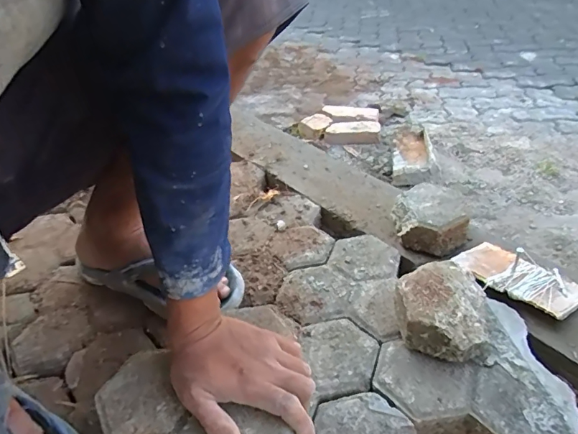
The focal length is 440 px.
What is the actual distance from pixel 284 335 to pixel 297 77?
192.8cm

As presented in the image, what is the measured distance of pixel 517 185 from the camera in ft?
4.133

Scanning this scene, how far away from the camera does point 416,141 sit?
1401 millimetres

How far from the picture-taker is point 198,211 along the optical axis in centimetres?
36.9

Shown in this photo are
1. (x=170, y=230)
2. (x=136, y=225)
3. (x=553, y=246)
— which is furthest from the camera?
(x=553, y=246)

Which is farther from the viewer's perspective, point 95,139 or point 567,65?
point 567,65

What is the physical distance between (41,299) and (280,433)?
430 millimetres

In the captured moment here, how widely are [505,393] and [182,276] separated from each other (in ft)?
1.137

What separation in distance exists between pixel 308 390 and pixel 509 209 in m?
0.987

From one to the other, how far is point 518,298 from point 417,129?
3.631 ft

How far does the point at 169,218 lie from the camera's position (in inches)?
14.51

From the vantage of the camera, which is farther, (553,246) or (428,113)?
(428,113)

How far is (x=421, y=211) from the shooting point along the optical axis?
62.1cm

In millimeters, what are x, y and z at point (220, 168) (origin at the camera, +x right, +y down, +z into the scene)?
(-57, -41, 367)

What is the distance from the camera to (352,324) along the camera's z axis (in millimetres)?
533

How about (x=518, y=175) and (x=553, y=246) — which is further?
(x=518, y=175)

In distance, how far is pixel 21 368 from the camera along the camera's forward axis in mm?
524

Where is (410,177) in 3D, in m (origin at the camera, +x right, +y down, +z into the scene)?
(0.365, -0.120, 1.306)

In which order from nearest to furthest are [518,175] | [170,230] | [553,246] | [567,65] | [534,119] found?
1. [170,230]
2. [553,246]
3. [518,175]
4. [534,119]
5. [567,65]

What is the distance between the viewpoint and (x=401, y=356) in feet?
1.590

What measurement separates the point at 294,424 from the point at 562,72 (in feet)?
7.960

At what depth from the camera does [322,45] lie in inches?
104.58

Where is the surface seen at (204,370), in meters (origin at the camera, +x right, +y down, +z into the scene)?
(-0.074, 0.134, 0.381)
